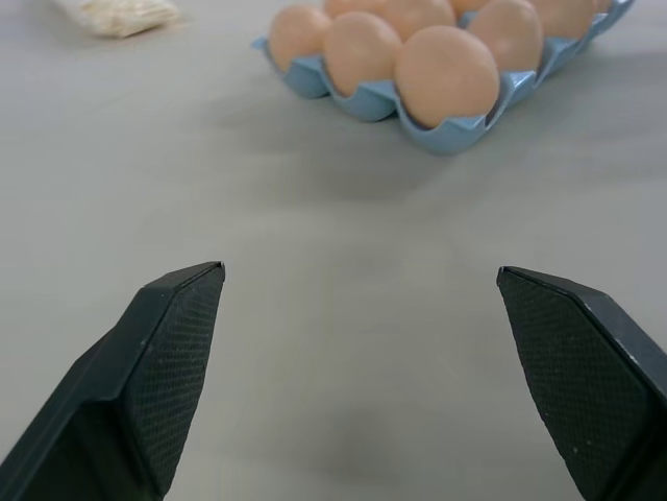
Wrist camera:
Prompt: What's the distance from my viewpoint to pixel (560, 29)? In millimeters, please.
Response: About 215 mm.

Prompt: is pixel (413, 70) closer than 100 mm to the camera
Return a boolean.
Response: False

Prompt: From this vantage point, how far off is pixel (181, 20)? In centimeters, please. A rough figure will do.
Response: About 37 cm.

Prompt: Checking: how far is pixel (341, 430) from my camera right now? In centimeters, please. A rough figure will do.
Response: About 11 cm.

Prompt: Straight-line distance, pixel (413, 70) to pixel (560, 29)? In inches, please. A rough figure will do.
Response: About 4 in.

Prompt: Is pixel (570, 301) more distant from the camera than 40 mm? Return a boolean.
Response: True

